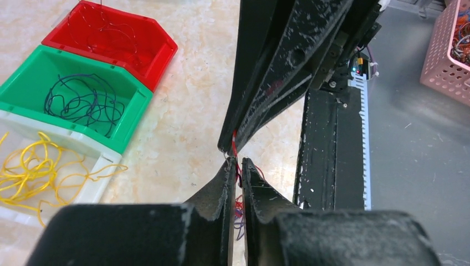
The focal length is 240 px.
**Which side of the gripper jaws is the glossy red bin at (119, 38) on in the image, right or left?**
left

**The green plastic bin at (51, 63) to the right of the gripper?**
no

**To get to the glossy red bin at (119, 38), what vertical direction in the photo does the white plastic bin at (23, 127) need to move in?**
up

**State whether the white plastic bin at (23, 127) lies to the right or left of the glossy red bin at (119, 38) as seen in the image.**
left

